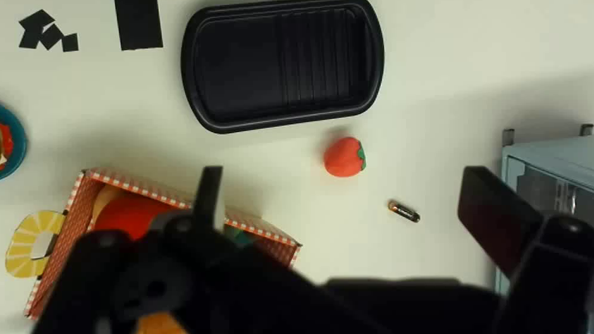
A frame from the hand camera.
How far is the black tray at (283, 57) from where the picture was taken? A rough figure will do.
0.56 metres.
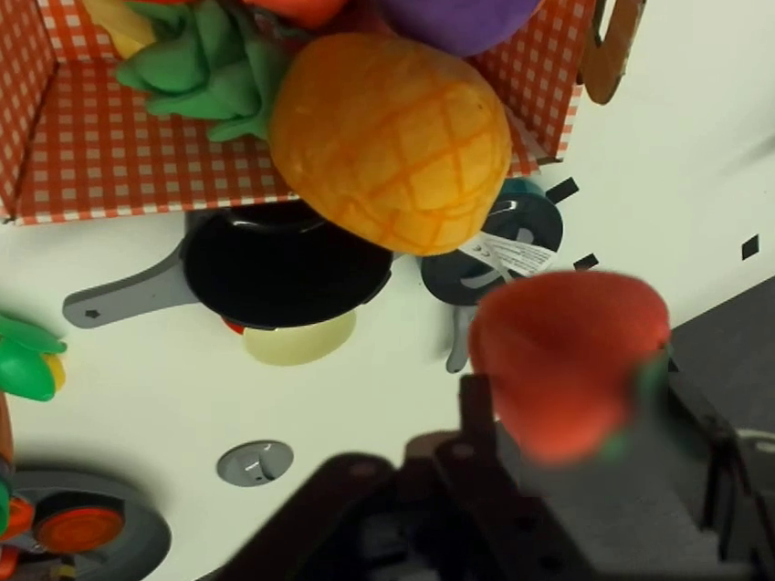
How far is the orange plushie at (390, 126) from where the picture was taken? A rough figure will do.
0.24 metres.
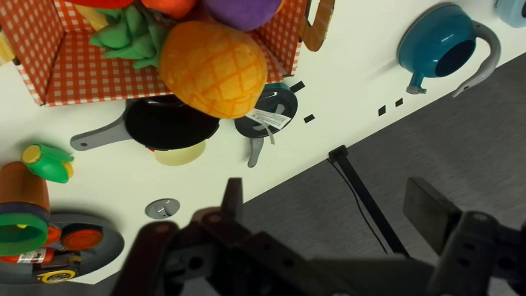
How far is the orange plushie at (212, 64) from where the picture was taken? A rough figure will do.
0.25 metres.
